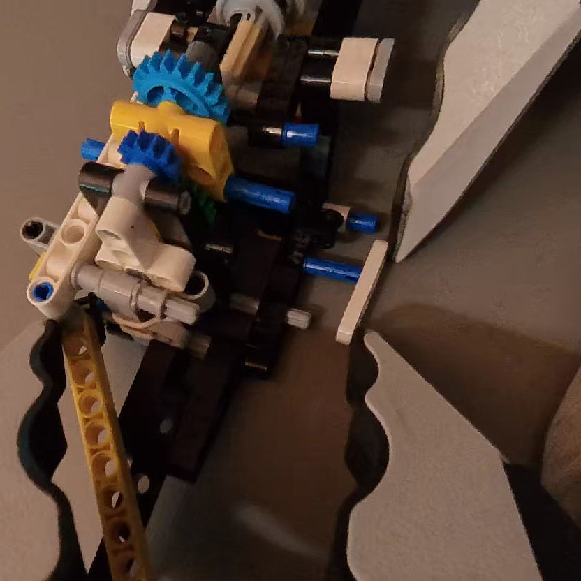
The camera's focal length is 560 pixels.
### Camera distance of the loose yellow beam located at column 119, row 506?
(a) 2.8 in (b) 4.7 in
b

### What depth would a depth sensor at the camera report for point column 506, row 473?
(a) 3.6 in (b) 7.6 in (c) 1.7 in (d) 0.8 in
a

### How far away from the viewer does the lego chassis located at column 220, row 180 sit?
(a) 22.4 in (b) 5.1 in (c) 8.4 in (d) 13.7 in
b

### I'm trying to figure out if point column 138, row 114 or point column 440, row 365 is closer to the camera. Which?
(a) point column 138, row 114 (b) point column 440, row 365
a

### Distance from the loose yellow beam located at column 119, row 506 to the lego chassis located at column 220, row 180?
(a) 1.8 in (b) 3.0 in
b

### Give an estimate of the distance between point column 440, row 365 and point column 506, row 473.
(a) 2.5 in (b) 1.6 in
a

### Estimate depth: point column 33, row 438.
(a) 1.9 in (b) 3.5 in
b

